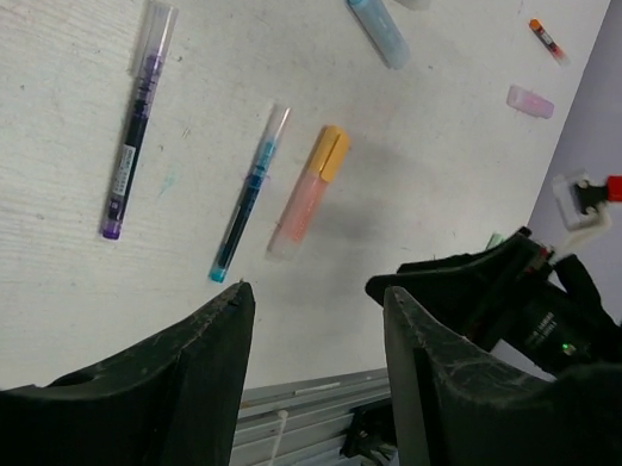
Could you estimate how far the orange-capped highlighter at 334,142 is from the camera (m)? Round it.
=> Depth: 0.38 meters.
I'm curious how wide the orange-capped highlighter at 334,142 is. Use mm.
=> roughly 24 millimeters
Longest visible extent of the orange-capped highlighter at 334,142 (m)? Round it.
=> I'd guess 0.12 meters.
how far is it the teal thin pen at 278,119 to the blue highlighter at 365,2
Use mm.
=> Around 114 millimeters.
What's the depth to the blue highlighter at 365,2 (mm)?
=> That's 359 millimeters.
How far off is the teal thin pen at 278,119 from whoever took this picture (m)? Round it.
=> Maybe 0.35 meters.
